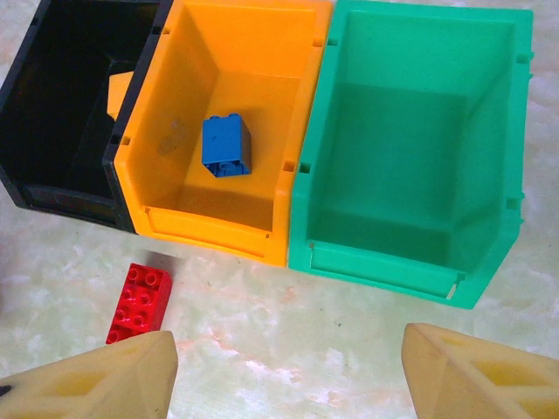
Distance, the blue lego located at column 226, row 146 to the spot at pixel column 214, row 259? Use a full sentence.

The distance of the blue lego located at column 226, row 146 from the spot at pixel column 214, row 259 is about 92 millimeters.

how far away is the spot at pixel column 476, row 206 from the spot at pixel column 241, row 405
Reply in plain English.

Straight-line distance, the spot at pixel column 241, row 405 to the spot at pixel column 476, row 206: 214 millimeters.

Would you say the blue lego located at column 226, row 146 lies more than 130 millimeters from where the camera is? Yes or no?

yes

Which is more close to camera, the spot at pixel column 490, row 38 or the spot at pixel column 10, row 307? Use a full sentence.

The spot at pixel column 490, row 38 and the spot at pixel column 10, row 307 differ in depth, and the closer of them is the spot at pixel column 490, row 38.

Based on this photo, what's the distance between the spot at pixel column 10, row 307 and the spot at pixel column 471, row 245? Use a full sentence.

Measured point to point, the spot at pixel column 10, row 307 and the spot at pixel column 471, row 245 are 376 millimeters apart.

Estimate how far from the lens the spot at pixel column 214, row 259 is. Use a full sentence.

The image puts the spot at pixel column 214, row 259 at a depth of 279 millimeters.

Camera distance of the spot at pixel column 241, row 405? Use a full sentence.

The spot at pixel column 241, row 405 is at a depth of 248 millimeters.

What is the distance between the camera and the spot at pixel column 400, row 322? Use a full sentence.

Looking through the camera, the spot at pixel column 400, row 322 is about 243 millimeters away.

